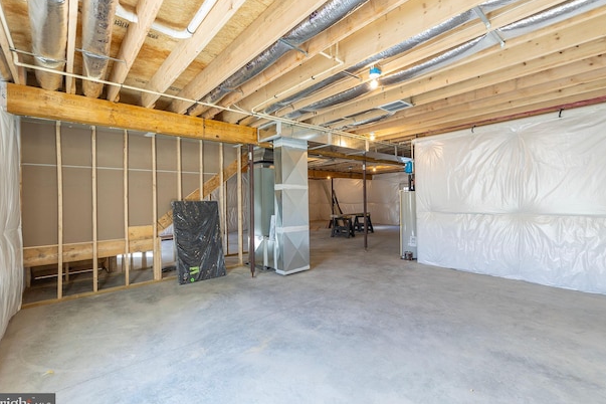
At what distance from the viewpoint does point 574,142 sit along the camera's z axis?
3747 millimetres

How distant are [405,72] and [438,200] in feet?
9.68

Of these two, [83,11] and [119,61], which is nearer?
[83,11]

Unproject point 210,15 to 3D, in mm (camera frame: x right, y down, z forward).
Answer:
(-689, -1391, 2105)

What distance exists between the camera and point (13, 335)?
8.78ft

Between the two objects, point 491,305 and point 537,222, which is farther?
point 537,222

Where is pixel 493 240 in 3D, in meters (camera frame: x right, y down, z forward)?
(3.07, 0.62, 4.47)

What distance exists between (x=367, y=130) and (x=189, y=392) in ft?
16.5

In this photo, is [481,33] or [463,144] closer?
[481,33]

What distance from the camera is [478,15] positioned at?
1995 millimetres

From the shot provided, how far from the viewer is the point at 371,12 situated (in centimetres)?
204

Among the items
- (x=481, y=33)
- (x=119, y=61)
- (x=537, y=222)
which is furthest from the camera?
(x=537, y=222)

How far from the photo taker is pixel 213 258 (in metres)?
4.66

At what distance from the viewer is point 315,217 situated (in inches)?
565

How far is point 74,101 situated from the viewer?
11.2ft

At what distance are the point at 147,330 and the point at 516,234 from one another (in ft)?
16.6

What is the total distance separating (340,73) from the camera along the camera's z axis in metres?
2.96

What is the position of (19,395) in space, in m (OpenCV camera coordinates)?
(-1.82, 1.24, 1.84)

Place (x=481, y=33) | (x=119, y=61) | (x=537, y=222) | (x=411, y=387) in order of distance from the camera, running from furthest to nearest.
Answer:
(x=537, y=222), (x=119, y=61), (x=481, y=33), (x=411, y=387)

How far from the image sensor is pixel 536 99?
12.5ft

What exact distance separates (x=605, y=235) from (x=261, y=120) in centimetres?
503

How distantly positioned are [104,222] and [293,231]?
2.79 m

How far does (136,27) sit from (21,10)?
90cm
